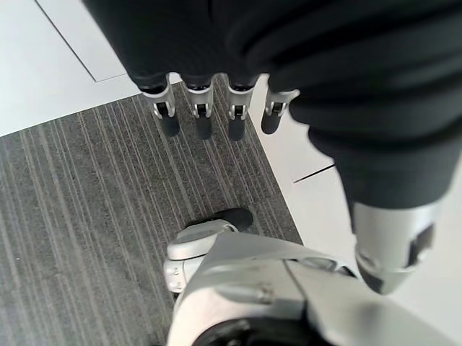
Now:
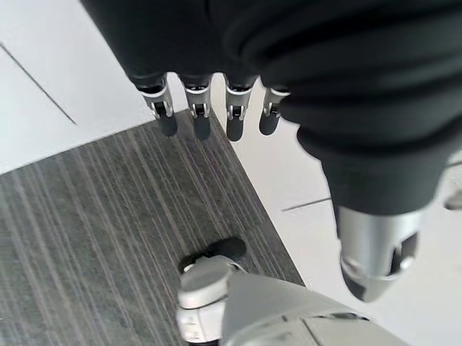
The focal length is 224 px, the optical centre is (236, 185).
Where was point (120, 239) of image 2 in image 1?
[131, 198]
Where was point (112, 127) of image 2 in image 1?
[131, 89]
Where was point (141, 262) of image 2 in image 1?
[148, 222]
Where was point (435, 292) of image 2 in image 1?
[449, 263]
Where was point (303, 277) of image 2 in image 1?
hidden
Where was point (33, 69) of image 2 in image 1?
[51, 12]
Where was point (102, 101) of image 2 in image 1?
hidden
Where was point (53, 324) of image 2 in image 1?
[64, 269]
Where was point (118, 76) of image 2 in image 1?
hidden
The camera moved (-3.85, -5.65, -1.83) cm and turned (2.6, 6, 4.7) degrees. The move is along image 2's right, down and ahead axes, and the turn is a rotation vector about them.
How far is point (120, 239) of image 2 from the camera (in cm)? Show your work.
In image 1: (131, 198)
Lens distortion: small
With the camera's turn undone = (131, 198) rotated by (-2.6, -6, -4.7) degrees = (102, 219)
Disparity in y = 219 - 239 = -20 px
Pixels from centre = 219 - 185 = 34 px
Depth = (focal length * move down - pixels from centre * move ahead) / disparity = (224 * (-5.65) - 34 * (-1.83)) / (-20) = (-1265.6 - (-62.22)) / (-20) = -1203.38 / (-20) = 60.2 cm
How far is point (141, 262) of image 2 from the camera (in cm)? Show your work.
In image 1: (148, 222)
Lens distortion: small
With the camera's turn undone = (148, 222) rotated by (-2.6, -6, -4.7) degrees = (123, 243)
Disparity in y = 243 - 262 = -19 px
Pixels from centre = 243 - 185 = 58 px
Depth = (focal length * move down - pixels from centre * move ahead) / disparity = (224 * (-5.65) - 58 * (-1.83)) / (-19) = (-1265.6 - (-106.14)) / (-19) = -1159.46 / (-19) = 61.0 cm
